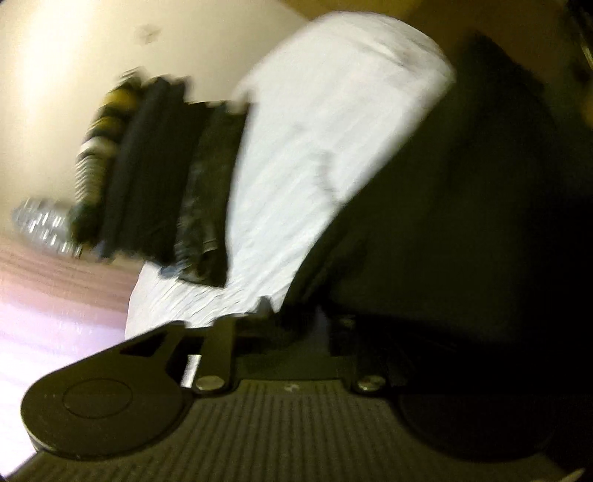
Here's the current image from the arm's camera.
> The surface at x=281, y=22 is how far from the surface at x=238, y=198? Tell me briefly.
Around 128.3 cm, point to point.
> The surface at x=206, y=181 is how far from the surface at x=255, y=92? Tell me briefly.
Around 20.4 cm, point to point.
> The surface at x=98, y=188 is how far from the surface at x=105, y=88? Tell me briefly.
Around 137.9 cm, point to point.
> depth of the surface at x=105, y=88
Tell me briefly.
Depth: 114.1 cm.
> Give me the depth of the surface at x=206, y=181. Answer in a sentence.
It's about 43.9 cm away.
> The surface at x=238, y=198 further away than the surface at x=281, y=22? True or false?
false
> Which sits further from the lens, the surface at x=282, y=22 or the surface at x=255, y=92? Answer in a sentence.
The surface at x=282, y=22 is farther.
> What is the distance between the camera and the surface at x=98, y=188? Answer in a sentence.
I'd say 33.6 cm.
